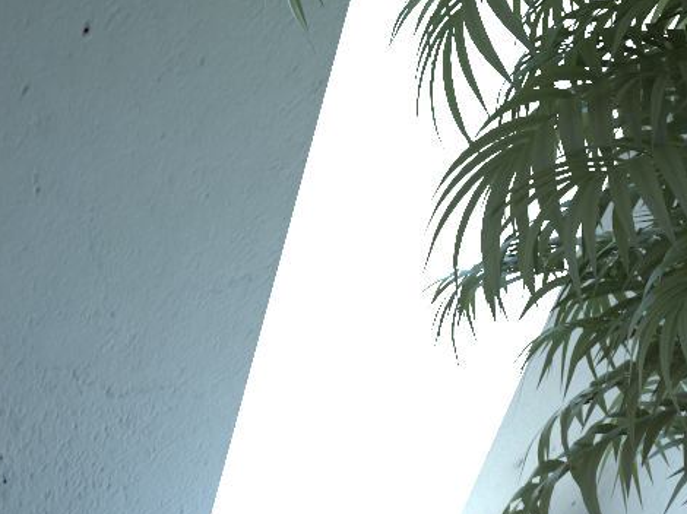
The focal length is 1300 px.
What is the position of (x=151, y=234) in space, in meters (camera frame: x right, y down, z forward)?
(-0.30, -0.04, 2.02)

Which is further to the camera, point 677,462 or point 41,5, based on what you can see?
point 677,462

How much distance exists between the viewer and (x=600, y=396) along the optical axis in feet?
3.66

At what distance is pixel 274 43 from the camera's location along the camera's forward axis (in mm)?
1923

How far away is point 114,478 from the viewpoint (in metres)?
2.32

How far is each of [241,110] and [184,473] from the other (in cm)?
78

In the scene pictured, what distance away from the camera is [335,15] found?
195 cm

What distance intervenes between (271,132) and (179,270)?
10.8 inches

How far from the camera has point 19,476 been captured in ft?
7.22

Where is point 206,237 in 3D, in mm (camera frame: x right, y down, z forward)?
(-220, -32, 2082)

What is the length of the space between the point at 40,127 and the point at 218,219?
0.37 m

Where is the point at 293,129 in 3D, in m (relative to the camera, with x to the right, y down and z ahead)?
(-0.08, -0.20, 2.04)

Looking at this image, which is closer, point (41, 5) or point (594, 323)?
point (594, 323)

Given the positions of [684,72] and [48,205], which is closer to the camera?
[684,72]

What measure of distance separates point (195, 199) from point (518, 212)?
47.5 inches

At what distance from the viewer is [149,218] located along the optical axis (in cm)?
200

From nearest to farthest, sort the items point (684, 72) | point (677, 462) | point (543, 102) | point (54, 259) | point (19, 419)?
point (684, 72)
point (543, 102)
point (54, 259)
point (19, 419)
point (677, 462)

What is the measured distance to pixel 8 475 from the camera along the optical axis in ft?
7.17

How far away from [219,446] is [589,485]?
1380mm

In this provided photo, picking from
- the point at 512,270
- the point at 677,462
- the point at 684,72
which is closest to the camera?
the point at 684,72

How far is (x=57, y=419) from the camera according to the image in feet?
7.10

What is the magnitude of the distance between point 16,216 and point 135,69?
0.92ft

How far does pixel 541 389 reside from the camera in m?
2.79
